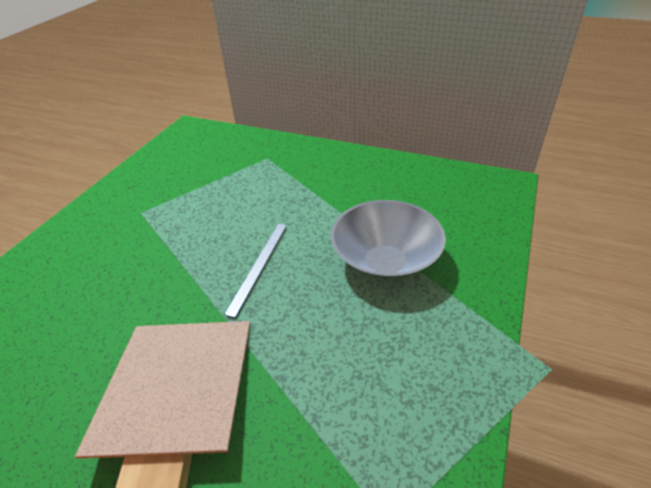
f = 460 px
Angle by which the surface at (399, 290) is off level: 0°
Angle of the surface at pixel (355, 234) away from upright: 44°
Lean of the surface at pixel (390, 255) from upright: 90°
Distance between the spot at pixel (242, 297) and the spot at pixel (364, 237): 8 inches
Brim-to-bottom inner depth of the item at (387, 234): 2 inches
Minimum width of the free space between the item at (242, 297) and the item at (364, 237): 4 inches
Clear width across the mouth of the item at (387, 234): 6 inches
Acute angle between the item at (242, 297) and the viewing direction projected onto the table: 19°
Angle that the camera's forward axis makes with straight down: 48°
